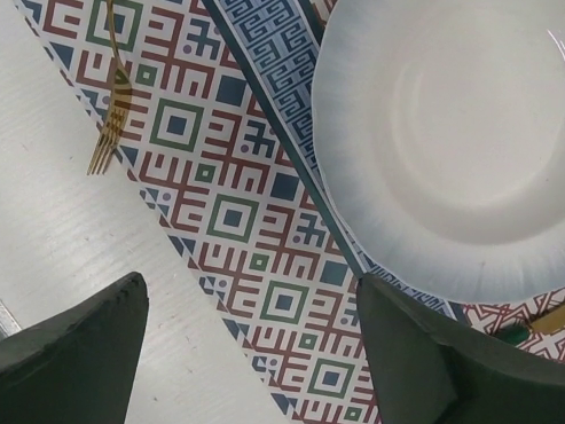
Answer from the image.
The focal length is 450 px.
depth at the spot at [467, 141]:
26.5 centimeters
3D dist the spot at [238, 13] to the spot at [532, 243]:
20.6 centimeters
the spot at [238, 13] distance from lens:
24.2 centimeters
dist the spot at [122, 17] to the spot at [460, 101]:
19.2 centimeters
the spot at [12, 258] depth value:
24.7 centimeters
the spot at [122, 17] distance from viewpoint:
23.5 centimeters
